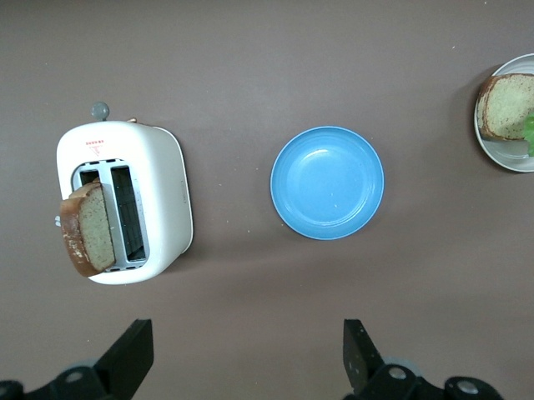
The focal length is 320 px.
Input: i wonder if the blue plate is wider than 5 inches
Return JSON.
Output: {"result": true}
Input: Tell me: the blue plate or the toaster, which is nearer the camera? Return JSON.
Output: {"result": "toaster"}
